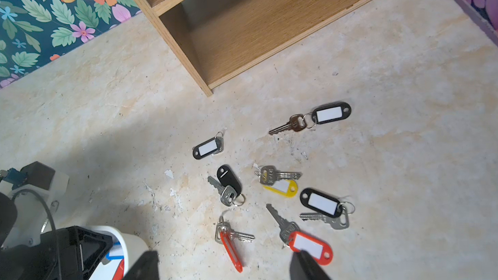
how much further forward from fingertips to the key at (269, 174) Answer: 19.2 centimeters.
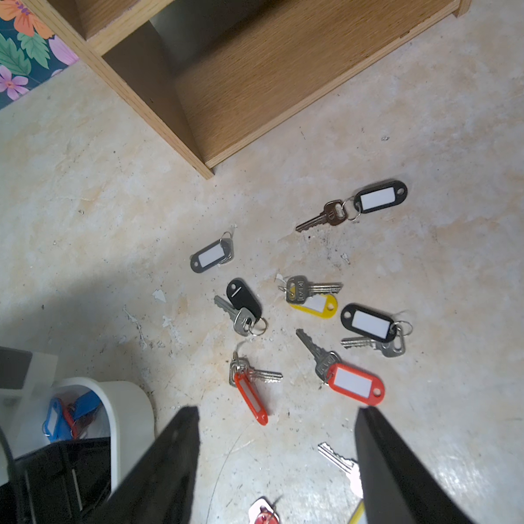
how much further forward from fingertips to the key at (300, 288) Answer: 18.0 centimeters.
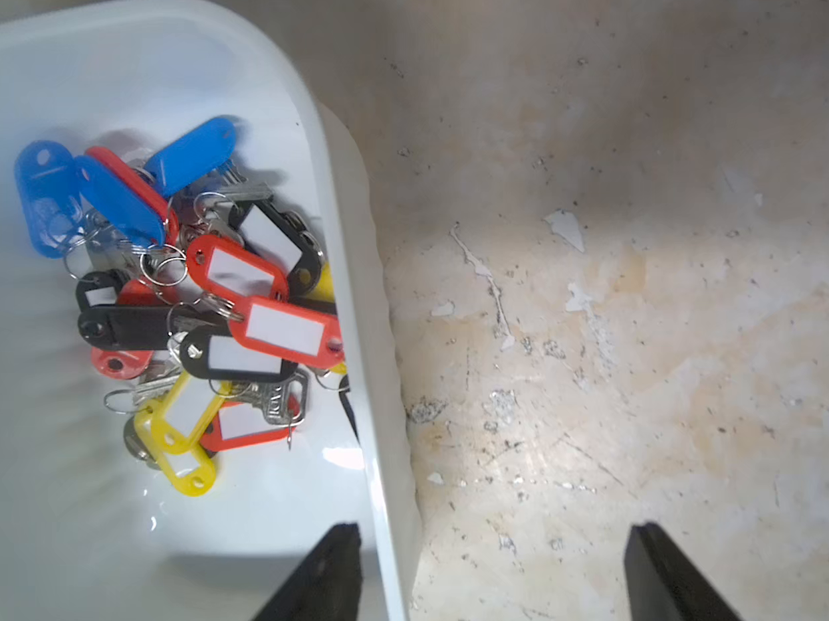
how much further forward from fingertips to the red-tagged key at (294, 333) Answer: 10.5 centimeters.
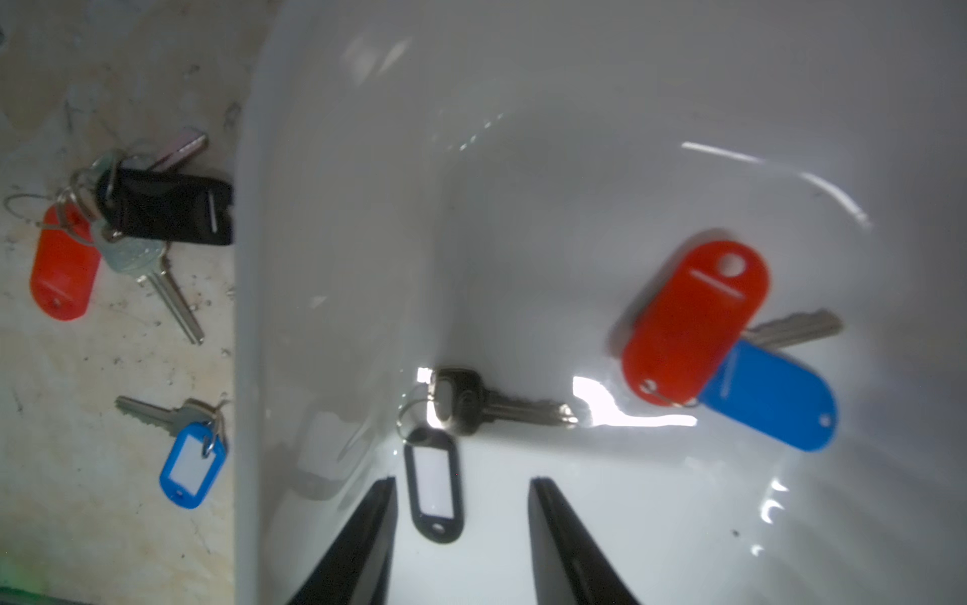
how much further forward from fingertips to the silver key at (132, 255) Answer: 5.9 centimeters.
